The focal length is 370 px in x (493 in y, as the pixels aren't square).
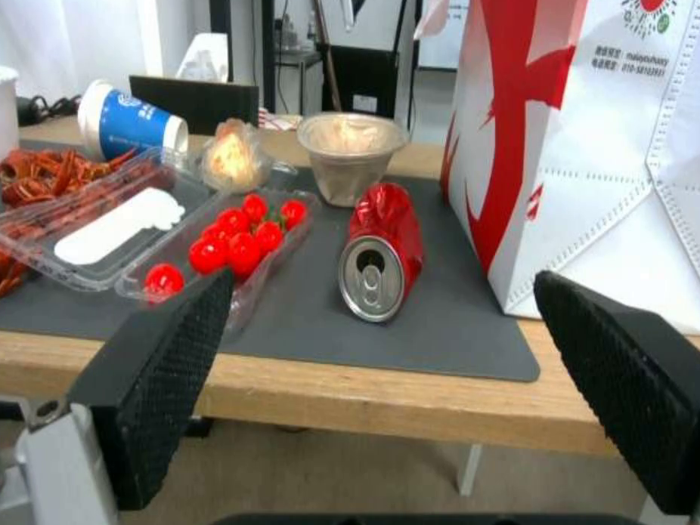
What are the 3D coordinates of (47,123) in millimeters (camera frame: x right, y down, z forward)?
(-593, -204, 717)

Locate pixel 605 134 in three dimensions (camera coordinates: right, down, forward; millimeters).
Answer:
(186, -69, 263)

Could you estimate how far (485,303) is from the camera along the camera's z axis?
1.065ft

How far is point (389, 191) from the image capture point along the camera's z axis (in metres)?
0.38

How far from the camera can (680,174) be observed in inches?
10.80

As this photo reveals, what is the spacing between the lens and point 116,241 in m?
0.32

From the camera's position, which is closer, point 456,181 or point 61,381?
point 61,381

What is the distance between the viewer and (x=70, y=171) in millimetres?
441

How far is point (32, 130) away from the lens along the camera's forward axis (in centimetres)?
67.8

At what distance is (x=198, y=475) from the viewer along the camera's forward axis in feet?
3.61

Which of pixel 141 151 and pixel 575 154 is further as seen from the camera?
pixel 141 151

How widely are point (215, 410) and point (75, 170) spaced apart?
0.36 m

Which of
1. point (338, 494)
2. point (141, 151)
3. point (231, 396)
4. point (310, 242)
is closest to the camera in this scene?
point (231, 396)

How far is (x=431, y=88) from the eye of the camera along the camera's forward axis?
265.0 cm

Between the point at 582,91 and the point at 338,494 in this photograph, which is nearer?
the point at 582,91

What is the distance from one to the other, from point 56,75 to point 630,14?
1.03 metres

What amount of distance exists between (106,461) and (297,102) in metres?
1.87

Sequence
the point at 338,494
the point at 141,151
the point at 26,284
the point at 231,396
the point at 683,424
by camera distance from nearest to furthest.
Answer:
the point at 683,424, the point at 231,396, the point at 26,284, the point at 141,151, the point at 338,494

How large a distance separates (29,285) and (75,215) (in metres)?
0.06

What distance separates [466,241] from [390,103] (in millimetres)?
2411

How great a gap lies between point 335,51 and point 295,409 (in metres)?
2.65

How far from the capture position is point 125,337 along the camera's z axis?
83 millimetres

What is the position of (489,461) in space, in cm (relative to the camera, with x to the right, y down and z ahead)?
(44.6, 47.8, 116.5)
